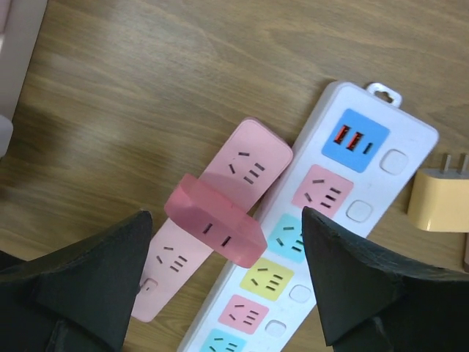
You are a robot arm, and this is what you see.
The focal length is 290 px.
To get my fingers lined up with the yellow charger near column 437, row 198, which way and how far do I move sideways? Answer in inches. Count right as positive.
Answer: 6
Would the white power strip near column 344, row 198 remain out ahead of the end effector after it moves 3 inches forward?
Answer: No
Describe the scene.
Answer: A white power strip with colourful squares lies on a wooden table beside a pink strip with small holes. A pink block rests on the pink strip, between two dark gripper fingers. A pale yellow object with metal prongs is at the right.
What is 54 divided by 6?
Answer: 9
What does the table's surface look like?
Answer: It has a brown wood-grain pattern.
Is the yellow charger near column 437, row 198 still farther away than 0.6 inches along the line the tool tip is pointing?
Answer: Yes
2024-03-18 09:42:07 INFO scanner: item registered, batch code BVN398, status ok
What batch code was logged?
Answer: BVN398
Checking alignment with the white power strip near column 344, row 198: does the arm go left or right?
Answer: right
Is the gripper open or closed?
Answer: The gripper is open.
